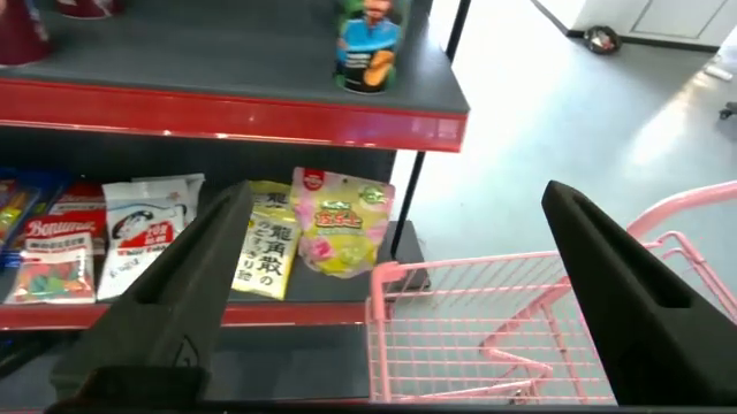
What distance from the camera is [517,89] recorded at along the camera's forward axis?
7.957 ft

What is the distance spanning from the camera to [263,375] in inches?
37.60

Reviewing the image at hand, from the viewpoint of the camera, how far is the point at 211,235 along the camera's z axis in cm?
9.7

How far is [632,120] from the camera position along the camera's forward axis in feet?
7.771

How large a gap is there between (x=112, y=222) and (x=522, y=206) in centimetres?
158.0

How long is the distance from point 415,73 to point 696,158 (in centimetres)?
257.0

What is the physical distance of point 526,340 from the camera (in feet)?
3.894

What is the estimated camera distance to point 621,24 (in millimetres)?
3263

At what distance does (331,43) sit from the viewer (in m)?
0.459

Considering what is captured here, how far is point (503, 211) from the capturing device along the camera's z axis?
169.9 cm

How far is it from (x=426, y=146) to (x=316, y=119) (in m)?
0.121

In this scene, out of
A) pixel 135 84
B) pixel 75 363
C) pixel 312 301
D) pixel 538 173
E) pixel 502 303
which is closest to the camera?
pixel 75 363

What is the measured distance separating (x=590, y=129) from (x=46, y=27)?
2502 mm

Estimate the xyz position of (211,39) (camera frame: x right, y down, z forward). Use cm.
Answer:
(-17.5, -19.2, 42.4)

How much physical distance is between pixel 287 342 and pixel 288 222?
0.421 m

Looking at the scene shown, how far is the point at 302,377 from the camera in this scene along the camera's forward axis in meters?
0.960

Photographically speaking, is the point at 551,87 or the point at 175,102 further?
the point at 551,87

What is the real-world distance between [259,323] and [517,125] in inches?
76.84

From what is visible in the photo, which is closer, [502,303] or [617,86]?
[502,303]

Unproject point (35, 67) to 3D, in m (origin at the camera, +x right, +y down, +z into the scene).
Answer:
(-0.293, -0.127, 0.334)

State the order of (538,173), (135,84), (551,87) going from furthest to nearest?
(551,87), (538,173), (135,84)

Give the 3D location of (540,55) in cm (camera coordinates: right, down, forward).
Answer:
(128.5, -114.1, 277.9)

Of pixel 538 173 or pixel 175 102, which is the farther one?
pixel 538 173
